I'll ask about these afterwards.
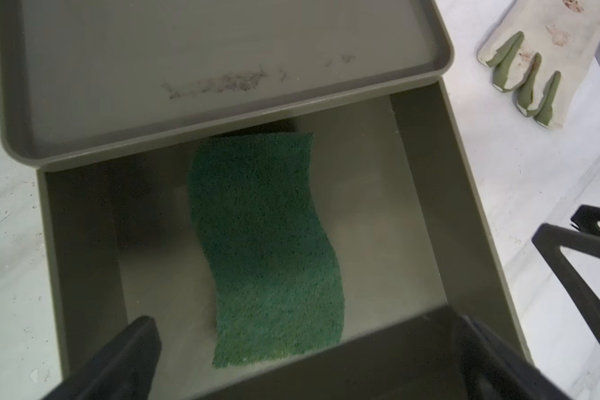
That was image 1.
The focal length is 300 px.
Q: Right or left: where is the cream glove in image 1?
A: Right
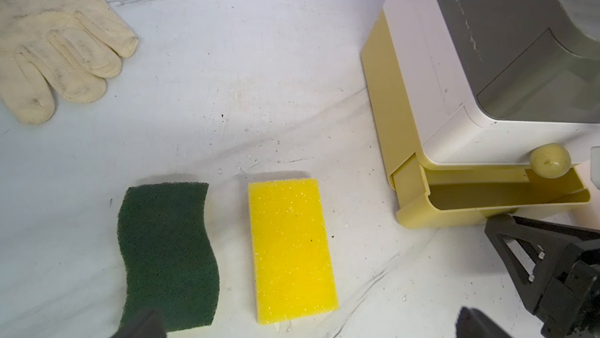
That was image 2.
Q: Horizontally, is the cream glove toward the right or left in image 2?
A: Left
